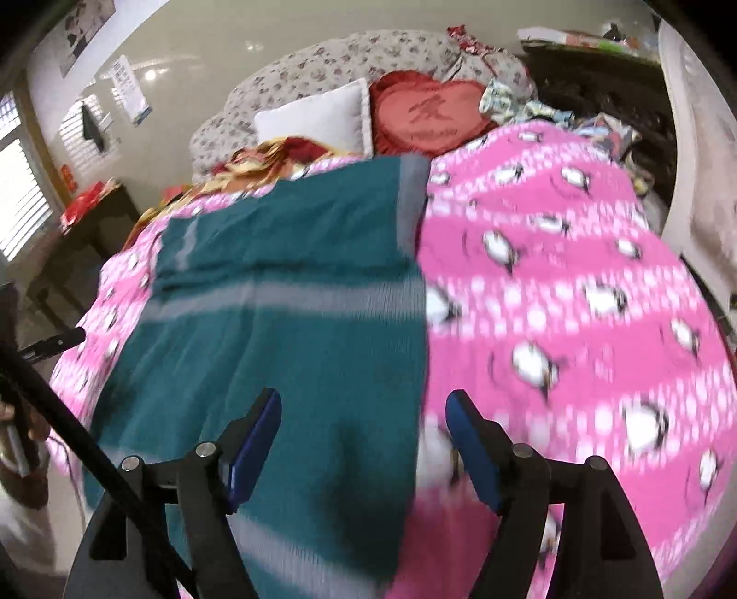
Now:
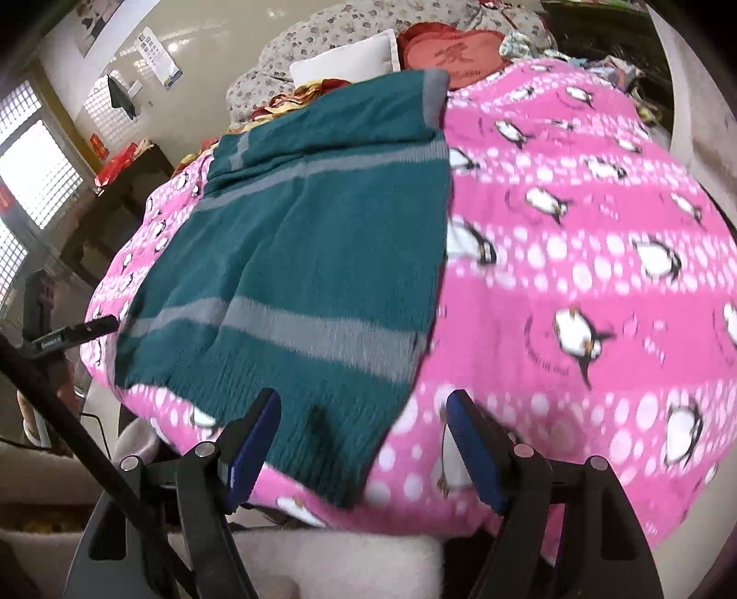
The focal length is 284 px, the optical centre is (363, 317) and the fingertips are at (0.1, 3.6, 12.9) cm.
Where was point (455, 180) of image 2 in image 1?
[432, 346]
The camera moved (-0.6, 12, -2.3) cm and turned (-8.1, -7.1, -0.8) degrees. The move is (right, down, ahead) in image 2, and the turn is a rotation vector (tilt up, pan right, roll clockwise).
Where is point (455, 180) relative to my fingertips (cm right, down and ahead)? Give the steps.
Match in image 1: (432, 346)
Lens distortion: too large to triangulate
Depth by eye ~ 23.2 cm
Right of the camera ~ 8.5 cm
Down from the camera ~ -12.7 cm
From the fingertips = (right, down, depth) - fingertips = (8.5, -12.7, 23.2) - (0.1, 3.6, 12.9) = (8.4, -16.3, 10.3) cm
Between the fingers? no
